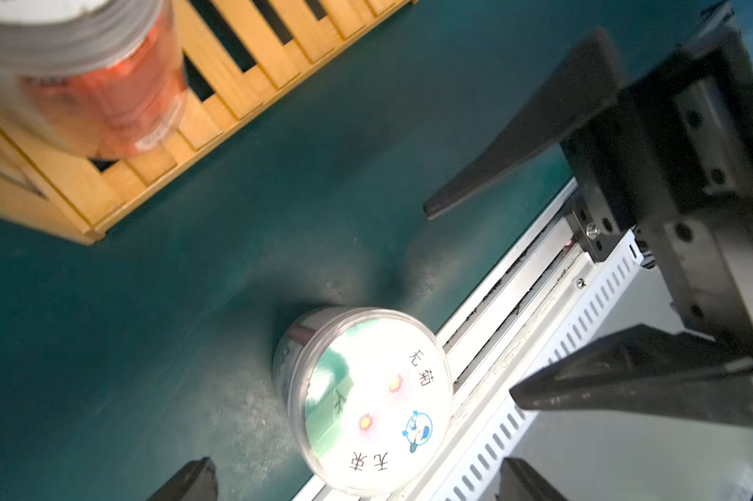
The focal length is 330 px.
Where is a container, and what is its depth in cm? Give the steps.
Position in the image: (361, 373)
Edges: (290, 425), (447, 365)
Apparent size = √((447 − 290)² + (425 − 365)²) = 168 px
Real size ≈ 8.1 cm
Depth = focal length × real size ÷ apparent size = 330 × 8.1 ÷ 168 = 15.9 cm
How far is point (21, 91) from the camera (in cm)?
10.8
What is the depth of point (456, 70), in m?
0.268
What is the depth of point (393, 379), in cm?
15.7
